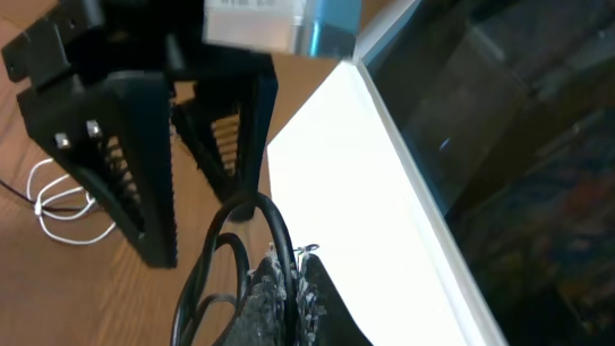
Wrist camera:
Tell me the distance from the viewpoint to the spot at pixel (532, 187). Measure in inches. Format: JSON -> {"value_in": 59.7}
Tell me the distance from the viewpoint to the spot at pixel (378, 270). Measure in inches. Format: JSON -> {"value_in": 24.4}
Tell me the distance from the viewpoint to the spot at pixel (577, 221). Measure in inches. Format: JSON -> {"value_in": 68.5}
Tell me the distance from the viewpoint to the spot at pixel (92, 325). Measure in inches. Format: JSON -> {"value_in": 20.8}
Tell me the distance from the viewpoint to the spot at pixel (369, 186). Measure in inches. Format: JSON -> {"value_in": 28.0}
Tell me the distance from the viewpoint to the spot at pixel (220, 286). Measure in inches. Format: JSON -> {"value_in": 28.2}
